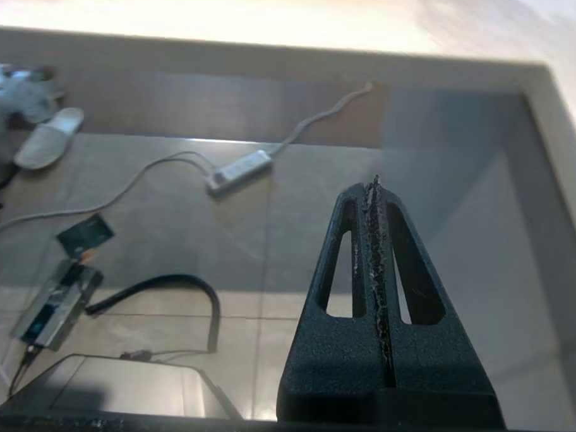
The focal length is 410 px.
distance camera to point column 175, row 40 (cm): 36.9
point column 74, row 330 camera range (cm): 108.6
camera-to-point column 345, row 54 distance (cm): 36.7
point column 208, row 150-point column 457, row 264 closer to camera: point column 457, row 264
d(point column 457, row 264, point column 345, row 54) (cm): 40.3
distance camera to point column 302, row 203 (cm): 129.7
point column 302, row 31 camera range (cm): 37.5
